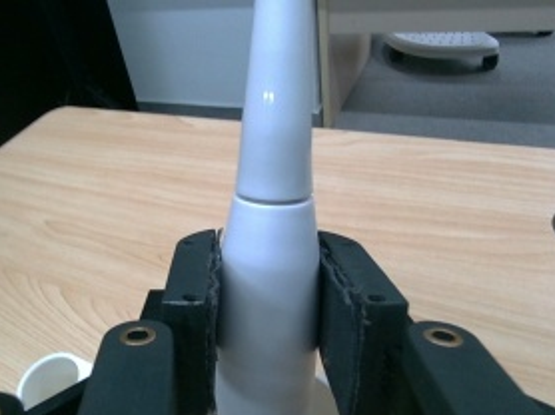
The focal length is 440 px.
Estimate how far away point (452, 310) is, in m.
0.241
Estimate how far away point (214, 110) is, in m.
1.507
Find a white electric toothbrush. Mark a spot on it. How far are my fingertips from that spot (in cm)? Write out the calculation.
Where the fingertips would meet: pixel (263, 264), depth ≈ 11.2 cm
White electric toothbrush: pixel (268, 246), depth ≈ 8.8 cm
Ahead = object depth − fingertip depth = 8.8 − 11.2 = -2.4 cm
Right of the fingertips ≈ -0.1 cm
Down from the fingertips ≈ -0.5 cm
Straight-line distance = √(ahead² + right² + down²) = √((-2.4)² + (-0.1)² + (-0.5)²) = 2.5 cm
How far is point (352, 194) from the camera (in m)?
0.328
